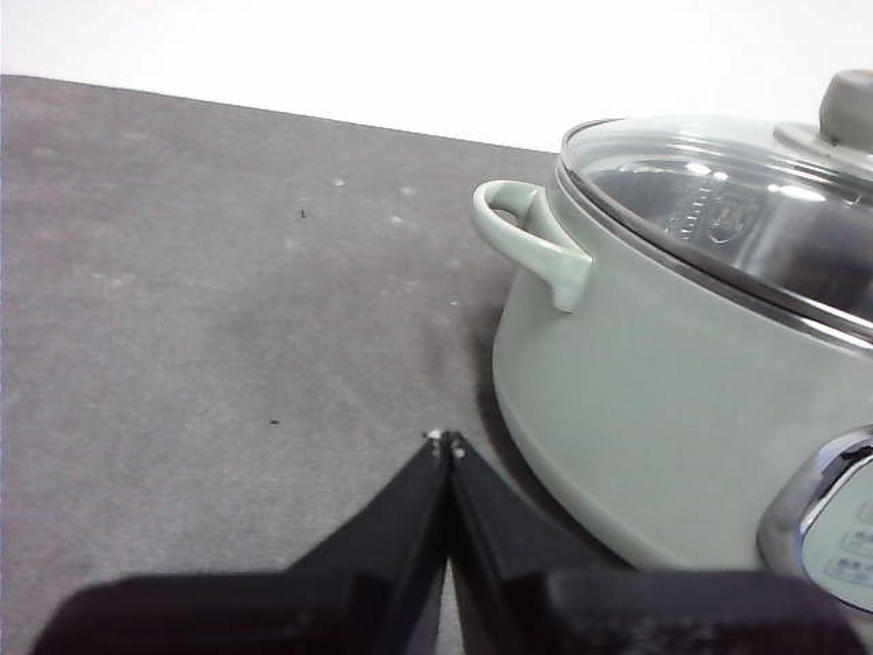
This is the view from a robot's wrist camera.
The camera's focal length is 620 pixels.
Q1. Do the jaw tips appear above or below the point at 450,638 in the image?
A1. above

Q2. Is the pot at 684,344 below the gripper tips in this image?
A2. no

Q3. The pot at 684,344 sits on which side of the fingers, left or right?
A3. right

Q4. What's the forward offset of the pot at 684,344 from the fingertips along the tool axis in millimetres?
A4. roughly 75 mm

